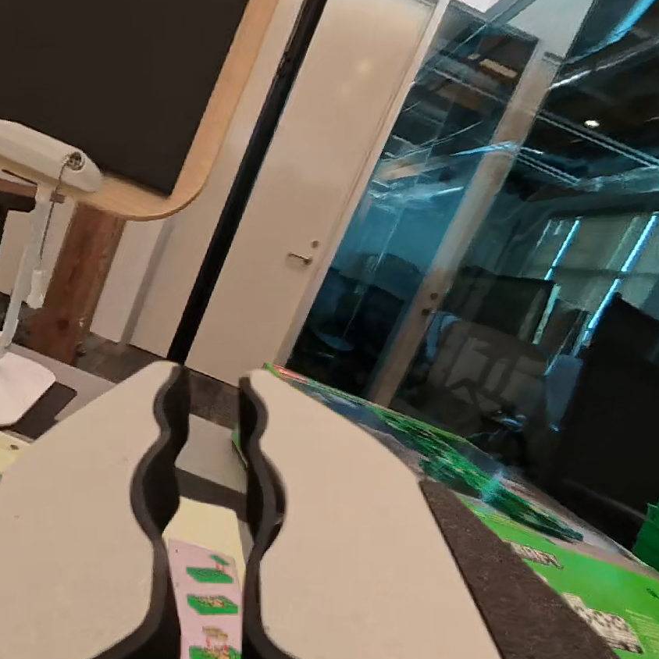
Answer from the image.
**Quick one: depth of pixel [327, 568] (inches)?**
3.0 in.

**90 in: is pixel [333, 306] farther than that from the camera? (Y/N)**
Y.

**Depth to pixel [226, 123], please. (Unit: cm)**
42.4 cm.

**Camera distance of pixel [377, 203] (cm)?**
411.8 cm.

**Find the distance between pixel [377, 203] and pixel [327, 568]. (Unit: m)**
4.117 m.

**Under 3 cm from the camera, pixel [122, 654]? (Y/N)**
N.

